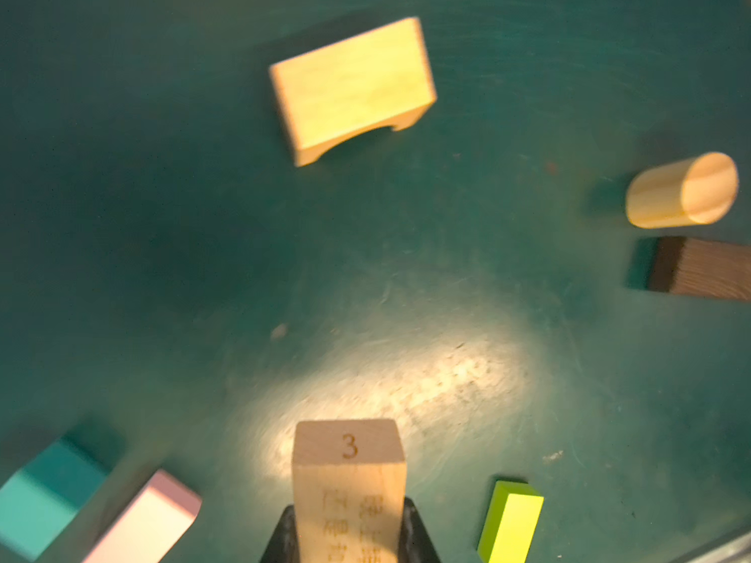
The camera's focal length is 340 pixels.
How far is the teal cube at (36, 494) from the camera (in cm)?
14.0
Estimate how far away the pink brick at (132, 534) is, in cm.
17.0
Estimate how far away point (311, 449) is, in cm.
7.8
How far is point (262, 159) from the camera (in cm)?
15.8
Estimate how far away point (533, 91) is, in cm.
17.0
